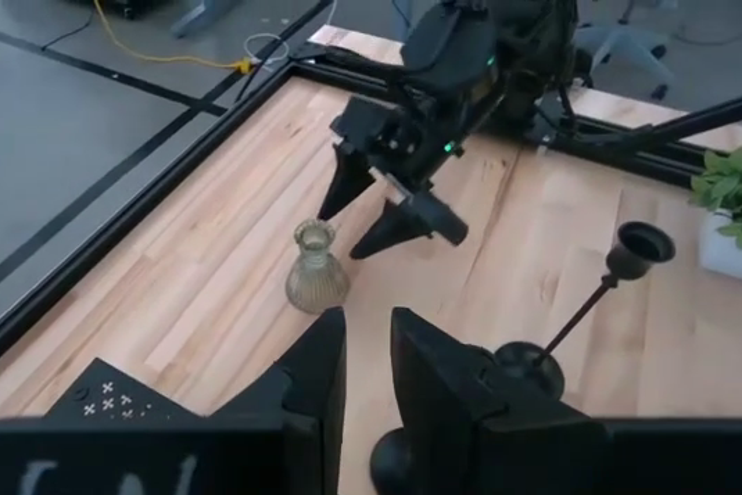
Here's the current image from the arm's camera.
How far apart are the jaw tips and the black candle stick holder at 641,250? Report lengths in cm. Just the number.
24.2
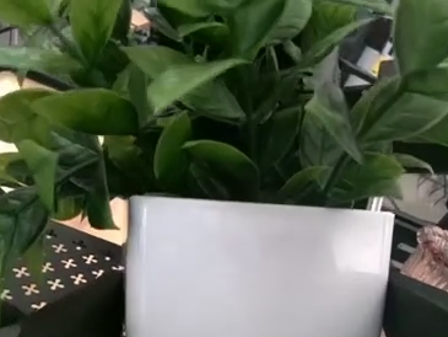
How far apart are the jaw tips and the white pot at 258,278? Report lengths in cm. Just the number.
2.9
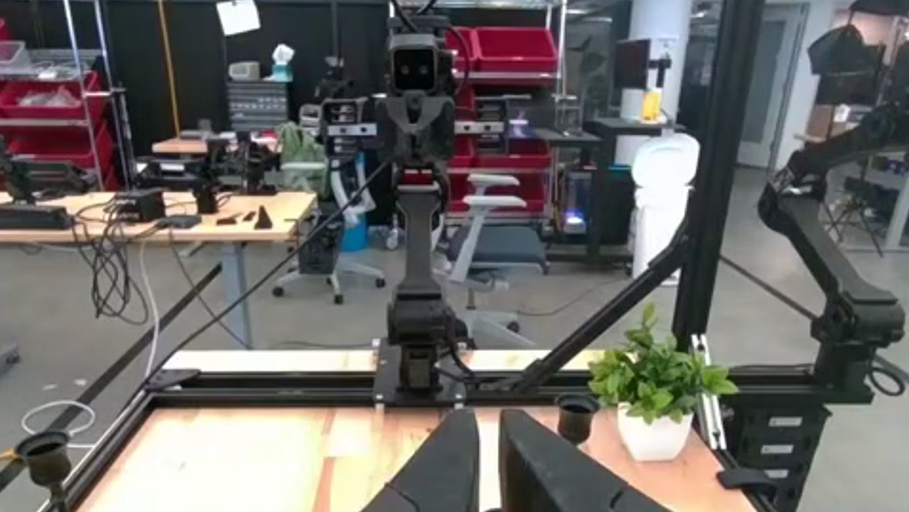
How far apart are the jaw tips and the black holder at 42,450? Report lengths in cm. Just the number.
40.2
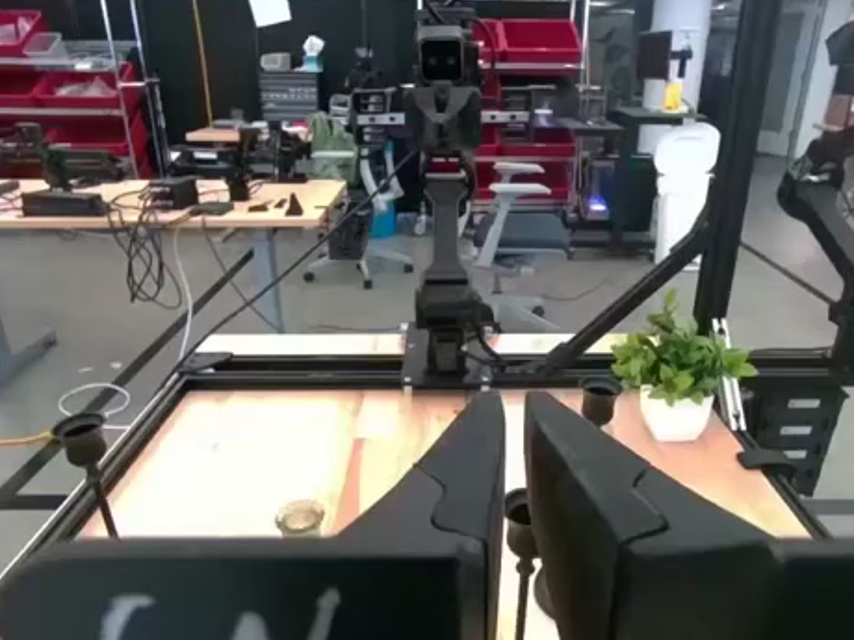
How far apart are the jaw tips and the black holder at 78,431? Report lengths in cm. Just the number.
40.2
